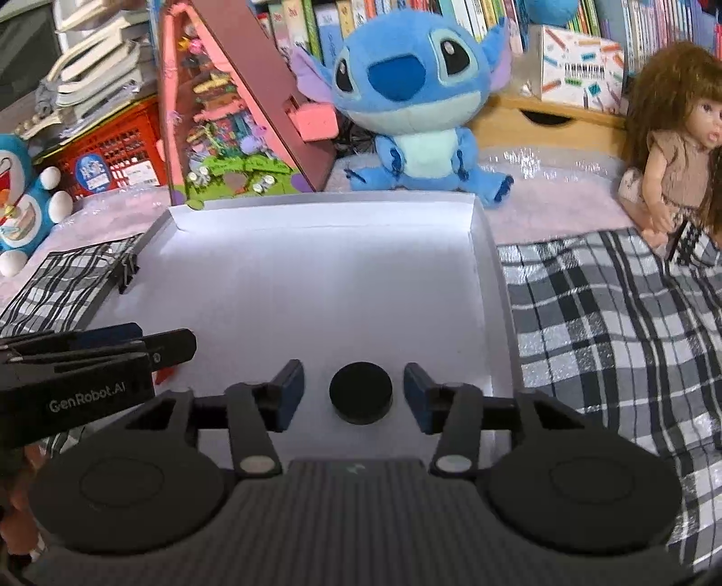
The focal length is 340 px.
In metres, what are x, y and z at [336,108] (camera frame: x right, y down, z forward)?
(-0.021, -0.177, 0.300)

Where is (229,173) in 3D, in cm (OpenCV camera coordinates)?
(-13.5, -12.0, 32.4)

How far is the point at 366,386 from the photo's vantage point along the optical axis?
0.17 metres

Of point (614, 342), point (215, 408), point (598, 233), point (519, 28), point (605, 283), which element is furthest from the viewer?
point (519, 28)

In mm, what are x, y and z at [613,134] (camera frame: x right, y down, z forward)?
(318, -191, 296)

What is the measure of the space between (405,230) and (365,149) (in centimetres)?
16.8

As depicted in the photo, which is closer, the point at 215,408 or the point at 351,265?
the point at 215,408

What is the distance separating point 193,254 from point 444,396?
0.880 feet

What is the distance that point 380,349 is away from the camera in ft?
0.66

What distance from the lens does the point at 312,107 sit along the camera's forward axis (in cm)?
30.2

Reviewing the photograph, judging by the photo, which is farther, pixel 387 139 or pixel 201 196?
pixel 201 196

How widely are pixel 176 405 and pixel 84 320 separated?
0.22 metres

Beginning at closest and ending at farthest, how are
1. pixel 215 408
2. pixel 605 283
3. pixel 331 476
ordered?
1. pixel 331 476
2. pixel 215 408
3. pixel 605 283

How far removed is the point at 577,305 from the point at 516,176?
19.9cm

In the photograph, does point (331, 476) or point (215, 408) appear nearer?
point (331, 476)

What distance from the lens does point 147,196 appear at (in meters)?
0.41

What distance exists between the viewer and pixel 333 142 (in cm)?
39.0

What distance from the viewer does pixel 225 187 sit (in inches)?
13.17

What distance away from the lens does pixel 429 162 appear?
29.0 centimetres

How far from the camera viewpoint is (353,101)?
0.27m

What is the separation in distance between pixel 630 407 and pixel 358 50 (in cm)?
32.8

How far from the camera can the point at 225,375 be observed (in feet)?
0.65

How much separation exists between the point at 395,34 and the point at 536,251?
21.1 cm
